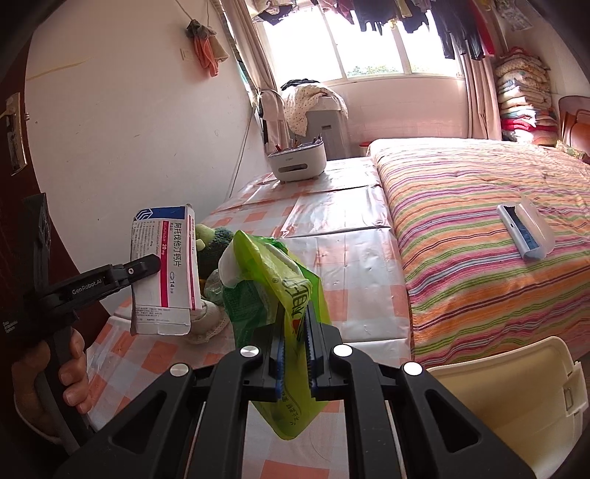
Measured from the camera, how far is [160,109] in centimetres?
69.4

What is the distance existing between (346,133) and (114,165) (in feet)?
6.849

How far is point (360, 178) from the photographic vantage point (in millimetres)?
681

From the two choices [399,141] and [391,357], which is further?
[399,141]

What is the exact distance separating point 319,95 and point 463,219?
1.931 meters

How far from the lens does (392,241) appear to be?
0.371 metres

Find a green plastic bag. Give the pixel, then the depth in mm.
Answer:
(280, 295), 104 mm

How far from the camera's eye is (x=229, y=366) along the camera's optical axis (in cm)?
6.7

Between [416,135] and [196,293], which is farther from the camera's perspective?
[416,135]

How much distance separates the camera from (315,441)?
5.65 inches

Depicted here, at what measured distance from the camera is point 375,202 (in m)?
0.500

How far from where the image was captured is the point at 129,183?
2.006ft

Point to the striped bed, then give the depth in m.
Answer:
(479, 221), 0.321 m

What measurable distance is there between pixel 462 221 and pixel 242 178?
1.230m

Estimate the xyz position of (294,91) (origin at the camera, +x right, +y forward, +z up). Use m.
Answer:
(-0.004, 1.719, 1.471)

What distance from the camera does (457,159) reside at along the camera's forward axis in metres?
0.654

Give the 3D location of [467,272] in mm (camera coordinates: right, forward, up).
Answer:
(237, 245, -30)

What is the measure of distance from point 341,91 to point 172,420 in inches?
110.43

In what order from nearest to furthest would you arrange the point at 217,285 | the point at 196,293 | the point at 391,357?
the point at 391,357 → the point at 196,293 → the point at 217,285
